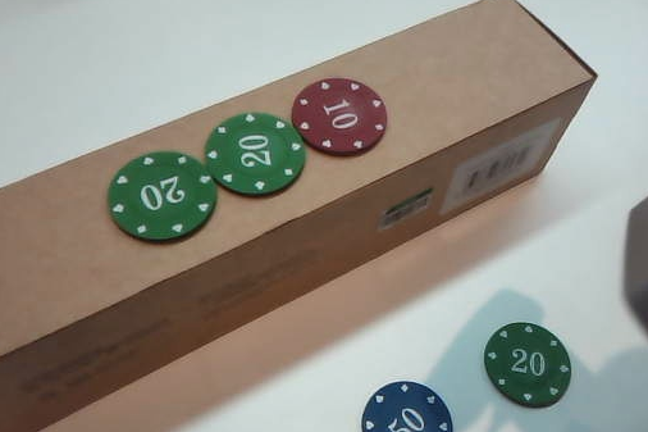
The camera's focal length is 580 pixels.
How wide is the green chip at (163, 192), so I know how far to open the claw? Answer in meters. 0.039 m
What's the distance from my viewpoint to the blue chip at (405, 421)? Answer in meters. 0.250 m
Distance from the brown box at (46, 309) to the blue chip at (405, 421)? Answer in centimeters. 14.7 cm
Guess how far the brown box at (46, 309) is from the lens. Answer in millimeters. 195 mm
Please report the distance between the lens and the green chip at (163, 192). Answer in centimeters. 21.5 cm
